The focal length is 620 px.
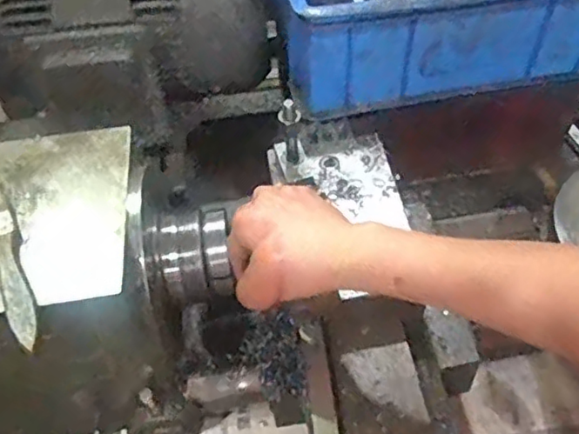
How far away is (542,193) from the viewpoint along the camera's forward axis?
818 mm

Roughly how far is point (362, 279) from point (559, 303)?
0.404 feet

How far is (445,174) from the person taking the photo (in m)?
0.831

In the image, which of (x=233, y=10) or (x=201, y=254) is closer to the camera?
(x=201, y=254)

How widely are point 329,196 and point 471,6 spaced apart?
0.803 feet

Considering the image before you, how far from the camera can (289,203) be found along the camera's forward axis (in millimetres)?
452

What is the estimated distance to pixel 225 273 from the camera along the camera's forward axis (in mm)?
489

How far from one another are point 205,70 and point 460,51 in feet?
0.964

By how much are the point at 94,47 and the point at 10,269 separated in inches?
11.68

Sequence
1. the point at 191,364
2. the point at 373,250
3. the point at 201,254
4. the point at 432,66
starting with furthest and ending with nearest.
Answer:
the point at 432,66, the point at 191,364, the point at 201,254, the point at 373,250

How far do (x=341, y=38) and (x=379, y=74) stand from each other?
0.067m

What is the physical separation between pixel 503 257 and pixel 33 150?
1.153ft

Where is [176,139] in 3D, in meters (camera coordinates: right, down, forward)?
(-0.138, -0.097, 0.771)

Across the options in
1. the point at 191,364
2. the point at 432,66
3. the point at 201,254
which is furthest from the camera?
the point at 432,66

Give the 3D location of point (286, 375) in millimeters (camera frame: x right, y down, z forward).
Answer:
(-1, 130, 522)

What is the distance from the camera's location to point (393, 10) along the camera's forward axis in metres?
0.584

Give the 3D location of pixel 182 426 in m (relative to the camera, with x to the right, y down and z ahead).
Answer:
(-0.087, 0.172, 0.533)

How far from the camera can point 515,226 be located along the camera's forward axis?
64.9 cm

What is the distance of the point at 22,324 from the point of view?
387 mm

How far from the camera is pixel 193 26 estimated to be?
693 millimetres

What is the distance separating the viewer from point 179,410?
52.9 centimetres

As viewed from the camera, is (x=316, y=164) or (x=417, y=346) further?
(x=316, y=164)
